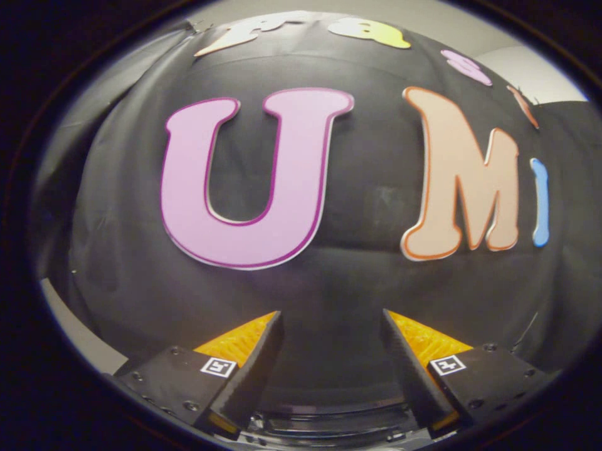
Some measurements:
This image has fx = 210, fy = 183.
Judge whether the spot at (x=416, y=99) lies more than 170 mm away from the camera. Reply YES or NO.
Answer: YES.
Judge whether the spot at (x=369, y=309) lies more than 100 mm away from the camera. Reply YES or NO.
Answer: YES.
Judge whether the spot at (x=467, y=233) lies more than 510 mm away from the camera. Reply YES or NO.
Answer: NO.
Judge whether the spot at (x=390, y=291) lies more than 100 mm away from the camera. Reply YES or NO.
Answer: YES.
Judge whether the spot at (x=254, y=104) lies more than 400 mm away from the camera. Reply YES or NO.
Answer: NO.
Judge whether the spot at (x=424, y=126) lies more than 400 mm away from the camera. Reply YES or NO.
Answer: NO.
